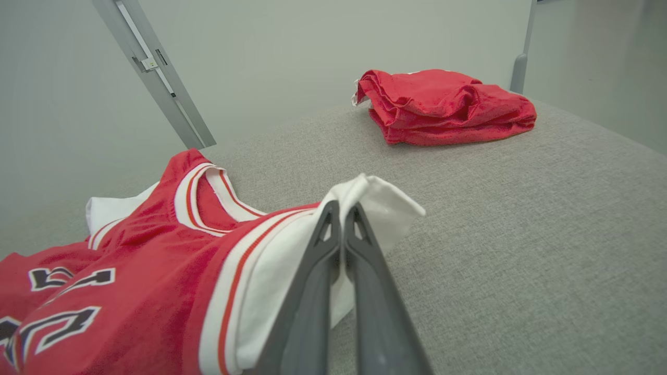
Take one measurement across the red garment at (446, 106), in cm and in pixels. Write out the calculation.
True size ~ 16.2 cm
Endpoints: (370, 108), (533, 105)
Apparent size = sqrt((533 - 370)**2 + (108 - 105)**2) = 163 px
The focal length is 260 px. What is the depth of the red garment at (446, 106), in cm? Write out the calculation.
Depth = focal length * true size / apparent size = 260 * 16.2 / 163 = 25.8 cm
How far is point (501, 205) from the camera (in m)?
0.193
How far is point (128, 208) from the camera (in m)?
0.250
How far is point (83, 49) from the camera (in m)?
0.530
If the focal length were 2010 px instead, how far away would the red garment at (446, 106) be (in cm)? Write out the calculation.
Depth = focal length * true size / apparent size = 2010 * 16.2 / 163 = 199.8 cm
